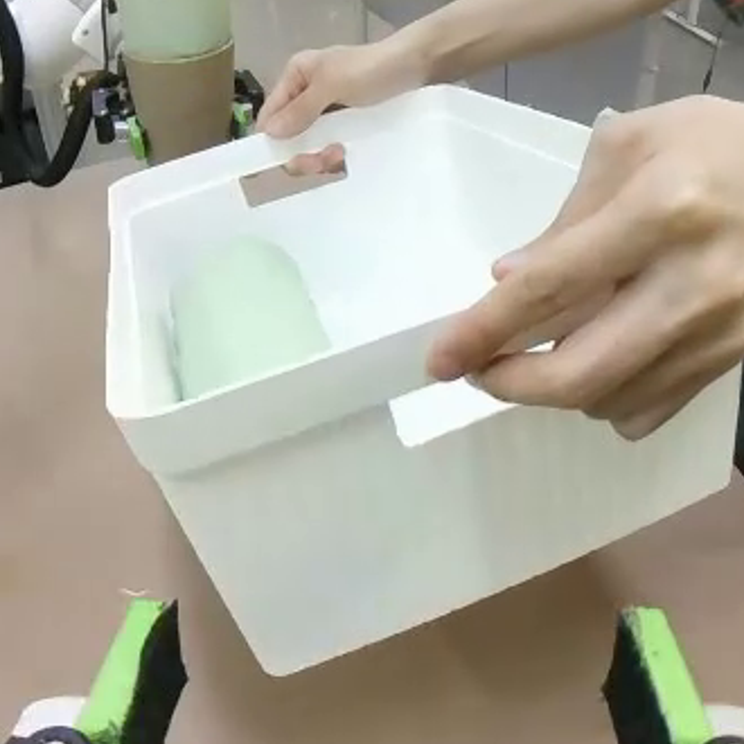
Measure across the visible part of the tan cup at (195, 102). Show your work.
True span ~ 7.5 cm
Endpoints: (136, 110), (230, 99)
Span in the image = sqrt((230 - 136)**2 + (110 - 99)**2) = 95 px
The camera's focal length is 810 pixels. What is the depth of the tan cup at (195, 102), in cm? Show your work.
Distance = focal length * true span / span in the image = 810 * 7.5 / 95 = 63.9 cm
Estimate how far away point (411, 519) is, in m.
0.324
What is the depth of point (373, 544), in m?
0.325
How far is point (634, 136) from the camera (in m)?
0.222
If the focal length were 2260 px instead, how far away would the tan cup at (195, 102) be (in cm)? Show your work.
Distance = focal length * true span / span in the image = 2260 * 7.5 / 95 = 178.4 cm
